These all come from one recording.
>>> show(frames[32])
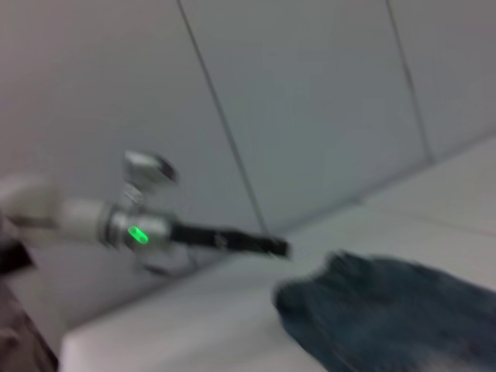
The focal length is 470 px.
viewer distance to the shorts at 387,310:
533 mm
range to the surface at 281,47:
890 mm
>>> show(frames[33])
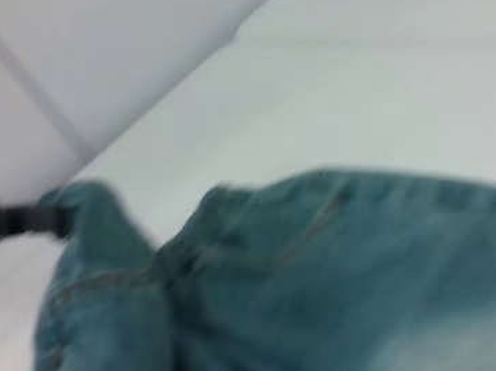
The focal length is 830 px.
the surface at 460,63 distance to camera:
598 mm
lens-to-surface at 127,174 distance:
818 mm
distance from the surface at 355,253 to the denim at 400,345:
87 mm
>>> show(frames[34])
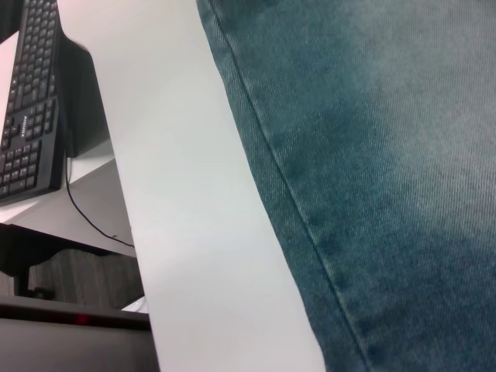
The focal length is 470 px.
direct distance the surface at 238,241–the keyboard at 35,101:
623 mm
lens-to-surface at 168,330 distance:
273 mm
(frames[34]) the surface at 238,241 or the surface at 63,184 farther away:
the surface at 63,184
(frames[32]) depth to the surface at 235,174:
906 mm
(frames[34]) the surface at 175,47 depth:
344 mm
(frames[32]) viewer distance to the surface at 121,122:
824 mm
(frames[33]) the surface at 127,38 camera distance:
908 mm
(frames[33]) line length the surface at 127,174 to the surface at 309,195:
310 mm
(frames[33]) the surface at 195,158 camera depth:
749 mm
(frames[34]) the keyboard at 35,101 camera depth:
760 mm
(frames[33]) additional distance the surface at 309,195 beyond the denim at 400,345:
146 mm
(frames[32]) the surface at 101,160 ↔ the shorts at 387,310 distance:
542 mm
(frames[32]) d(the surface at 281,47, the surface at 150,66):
249 mm
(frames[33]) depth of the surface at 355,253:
483 mm
